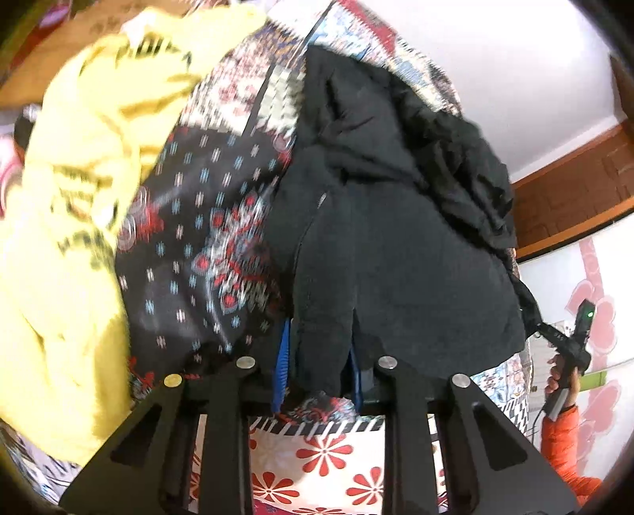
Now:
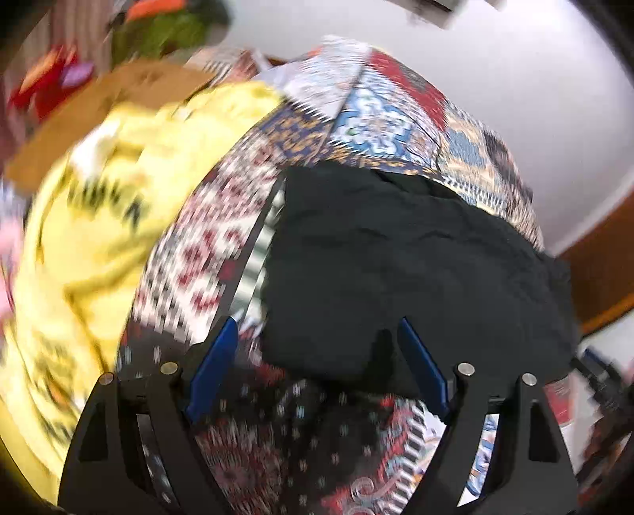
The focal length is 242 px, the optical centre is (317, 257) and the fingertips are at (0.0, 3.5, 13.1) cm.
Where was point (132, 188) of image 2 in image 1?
[180, 48]
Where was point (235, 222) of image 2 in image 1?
[249, 81]
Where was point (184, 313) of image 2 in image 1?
[225, 118]
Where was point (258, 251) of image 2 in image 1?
[268, 97]
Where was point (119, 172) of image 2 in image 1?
[168, 38]
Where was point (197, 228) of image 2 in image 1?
[226, 79]
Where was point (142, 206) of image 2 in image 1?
[192, 58]
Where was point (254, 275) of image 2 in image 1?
[269, 107]
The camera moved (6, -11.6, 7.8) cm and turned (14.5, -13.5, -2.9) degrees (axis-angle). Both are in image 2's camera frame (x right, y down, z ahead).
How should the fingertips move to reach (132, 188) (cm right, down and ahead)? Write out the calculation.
Match in image 1: (180, 48)
Lens distortion: large, but it has little effect on this depth
Without the rotation = (180, 48) rotated by (-14.5, 13.5, 2.9) degrees = (269, 145)
Shift in x = 269 - 132 = 137 px
Pixels from centre = 269 - 317 = -48 px
Depth = (focal length · move right - pixels from centre · move ahead) / shift = (242 · 6 - (-48) · 7.8) / 137 = (1452 - (-374.4)) / 137 = 1826.4 / 137 = 13.3 cm
Right of the camera ≈ -13.4 cm
Down from the camera ≈ -5.0 cm
From the fingertips = (right, down, depth) - fingertips = (-13.4, -5.0, 13.3) - (0.0, 3.5, 13.1) = (-13.4, -8.5, 0.2) cm
Between the fingers? no
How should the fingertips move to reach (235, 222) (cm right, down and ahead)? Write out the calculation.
Match in image 1: (249, 81)
Lens distortion: too large to triangulate
Depth ≈ 20.1 cm
Right of the camera ≈ -7.1 cm
Down from the camera ≈ -3.0 cm
From the fingertips = (right, down, depth) - fingertips = (-7.1, -3.0, 20.1) - (0.0, 3.5, 13.1) = (-7.1, -6.5, 7.0) cm
Between the fingers? no
